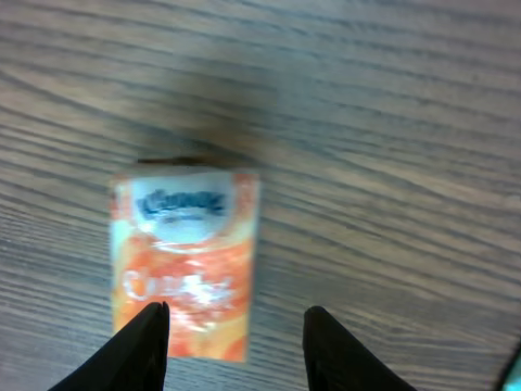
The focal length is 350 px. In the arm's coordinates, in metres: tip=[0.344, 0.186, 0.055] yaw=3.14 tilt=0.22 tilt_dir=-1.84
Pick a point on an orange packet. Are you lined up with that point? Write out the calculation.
Orange packet: at (185, 206)
Spot straight below the gripper: (233, 270)
Offset right in the picture ~ -0.016 m
Offset up in the picture ~ 0.024 m
Picture right, in the arm's axes = (cos(yaw), sin(yaw)) = (cos(3.14), sin(3.14)) = (-1.000, 0.002)
Picture up, in the arm's axes = (-sin(yaw), cos(yaw)) = (-0.002, -1.000)
Move = offset right * picture right + offset up * picture up = -0.016 * (-1.000, 0.002) + 0.024 * (-0.002, -1.000) = (0.016, -0.024) m
New position = tip + move = (0.344, 0.186) + (0.016, -0.024) = (0.360, 0.162) m
Distance to move = sqrt(0.016**2 + (-0.024)**2) = 0.029 m
Lined up (within 0.02 m)? 0.029 >= 0.02, so no
